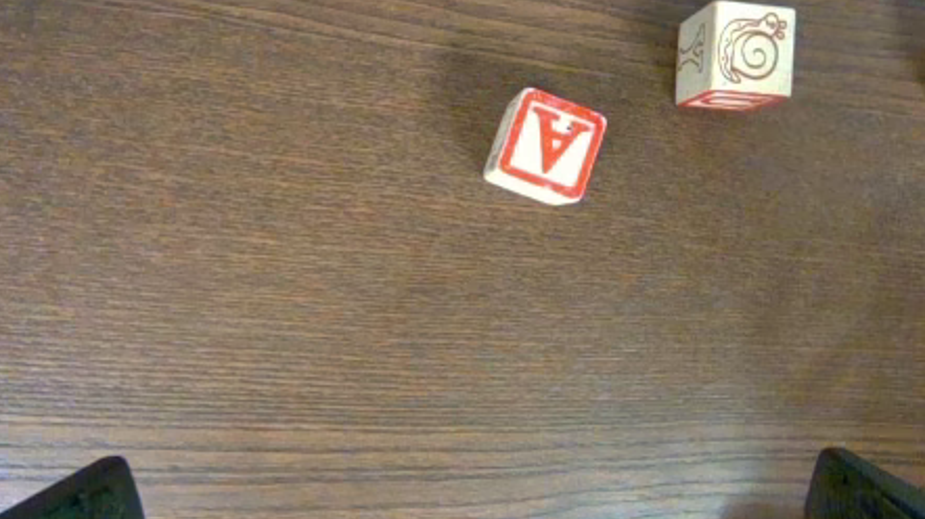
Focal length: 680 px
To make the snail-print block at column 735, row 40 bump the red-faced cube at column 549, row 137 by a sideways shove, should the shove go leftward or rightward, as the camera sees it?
leftward
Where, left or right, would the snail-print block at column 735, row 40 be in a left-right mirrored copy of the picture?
left
